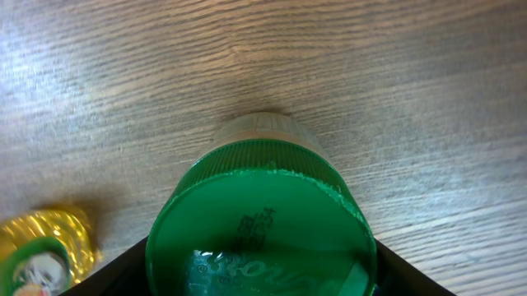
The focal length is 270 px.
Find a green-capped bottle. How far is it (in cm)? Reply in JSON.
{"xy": [260, 233], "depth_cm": 7.3}
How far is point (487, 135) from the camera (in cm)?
15.9
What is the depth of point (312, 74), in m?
0.144
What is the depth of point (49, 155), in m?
0.149
